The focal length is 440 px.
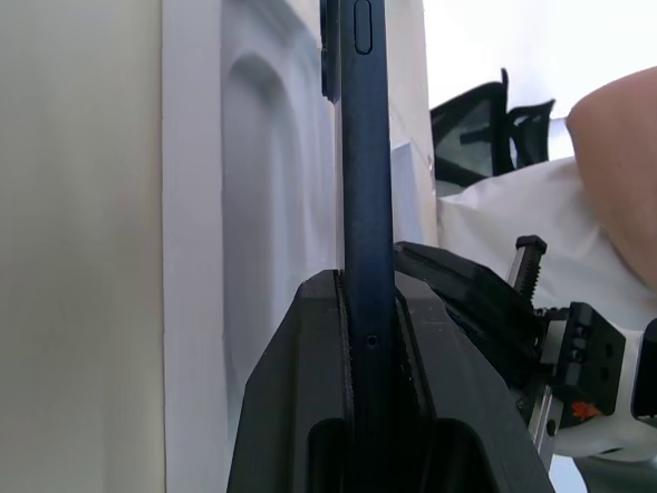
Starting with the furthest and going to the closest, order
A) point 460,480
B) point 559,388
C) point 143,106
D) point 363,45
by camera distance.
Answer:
point 559,388 > point 143,106 > point 363,45 > point 460,480

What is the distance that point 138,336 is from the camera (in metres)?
0.112

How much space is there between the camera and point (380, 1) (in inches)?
3.49

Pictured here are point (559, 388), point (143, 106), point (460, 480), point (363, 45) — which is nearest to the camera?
point (460, 480)

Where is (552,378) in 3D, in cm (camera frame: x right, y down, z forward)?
(8.7, 5.1, 17.1)

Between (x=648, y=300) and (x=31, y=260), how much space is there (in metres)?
0.623

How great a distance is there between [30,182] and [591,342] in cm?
19.5

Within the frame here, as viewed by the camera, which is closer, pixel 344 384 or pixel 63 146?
pixel 344 384

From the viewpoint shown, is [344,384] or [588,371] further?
[588,371]

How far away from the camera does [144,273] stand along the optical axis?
11.4 cm

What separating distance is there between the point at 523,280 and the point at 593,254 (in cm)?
42.7

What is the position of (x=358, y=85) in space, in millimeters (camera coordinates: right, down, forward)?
(6, -31, 85)

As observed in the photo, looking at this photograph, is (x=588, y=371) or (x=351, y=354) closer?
(x=351, y=354)

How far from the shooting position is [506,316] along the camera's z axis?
0.551 ft

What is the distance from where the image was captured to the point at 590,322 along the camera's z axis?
0.177 metres

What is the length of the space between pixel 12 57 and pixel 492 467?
0.382ft

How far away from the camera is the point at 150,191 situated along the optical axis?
11.6cm

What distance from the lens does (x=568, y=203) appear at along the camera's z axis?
0.601m

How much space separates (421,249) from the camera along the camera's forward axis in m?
0.158

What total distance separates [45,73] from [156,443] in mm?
96

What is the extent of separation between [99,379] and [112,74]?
0.077m

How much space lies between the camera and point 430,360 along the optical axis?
6.5cm

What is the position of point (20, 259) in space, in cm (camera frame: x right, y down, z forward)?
(-6.5, 0.3, 9.0)
